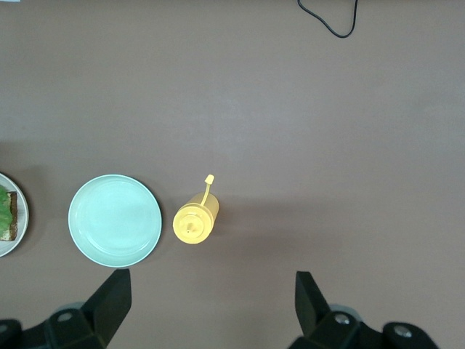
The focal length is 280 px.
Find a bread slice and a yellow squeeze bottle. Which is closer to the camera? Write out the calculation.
Bread slice: at (9, 235), depth ≈ 60.4 cm
Yellow squeeze bottle: at (194, 219), depth ≈ 43.6 cm
Comparison: 43.6 < 60.4
Closer: yellow squeeze bottle
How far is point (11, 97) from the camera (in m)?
0.596
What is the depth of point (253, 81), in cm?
58.6
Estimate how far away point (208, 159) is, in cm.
59.9
